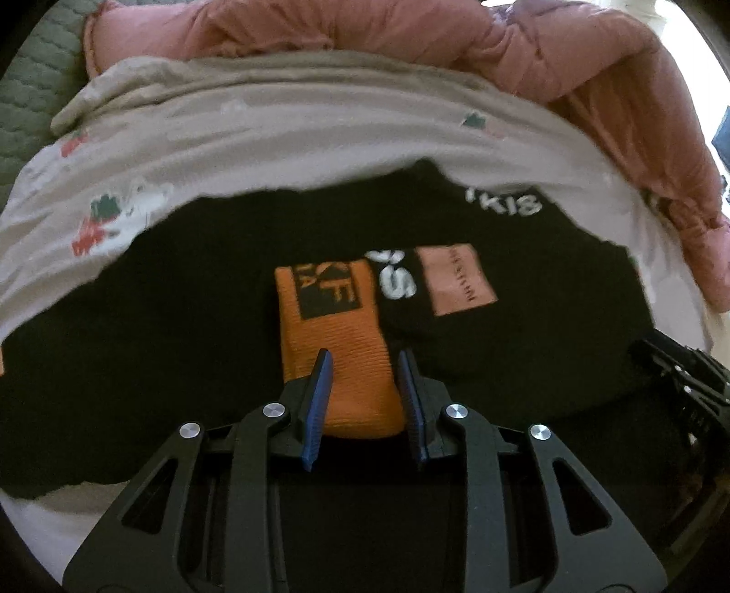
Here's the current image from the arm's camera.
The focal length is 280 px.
**please estimate depth for the spot at pixel [415, 273]
In mm, please. No need to be exact. Just the number.**
158

**what's the gap in depth from the black garment at [160, 319] to the spot at pixel [450, 215]
In mm, please. No need to be exact. Just the number.**
76

**In this picture, how far from the camera is the orange ribbed strip at [338, 327] in mm? No need to be exact. Just the number.**
131

**Depth reading at the spot at pixel [556, 370] in mm? No need to be exact. Just the number.**
132

